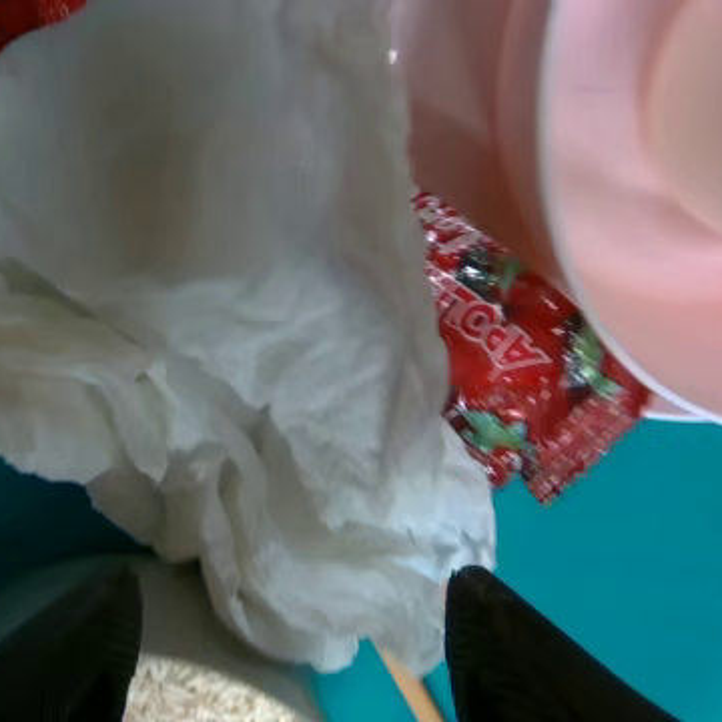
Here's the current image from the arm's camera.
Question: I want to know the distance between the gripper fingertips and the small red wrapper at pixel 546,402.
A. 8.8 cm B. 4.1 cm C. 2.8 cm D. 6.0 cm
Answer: D.

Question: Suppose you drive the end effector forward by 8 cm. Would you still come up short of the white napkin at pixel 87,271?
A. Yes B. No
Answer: B.

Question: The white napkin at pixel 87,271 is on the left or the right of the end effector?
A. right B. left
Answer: B.

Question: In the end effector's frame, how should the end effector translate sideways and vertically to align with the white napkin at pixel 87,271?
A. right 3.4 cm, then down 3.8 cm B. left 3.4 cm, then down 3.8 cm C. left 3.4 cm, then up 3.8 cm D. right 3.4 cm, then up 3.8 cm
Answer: C.

